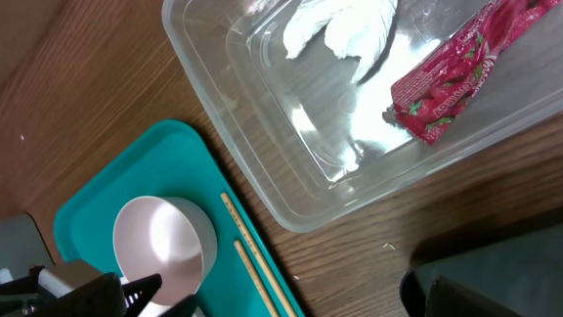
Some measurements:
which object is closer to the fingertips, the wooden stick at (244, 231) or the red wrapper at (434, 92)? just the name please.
red wrapper
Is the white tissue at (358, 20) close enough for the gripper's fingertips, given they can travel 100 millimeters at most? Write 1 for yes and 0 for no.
0
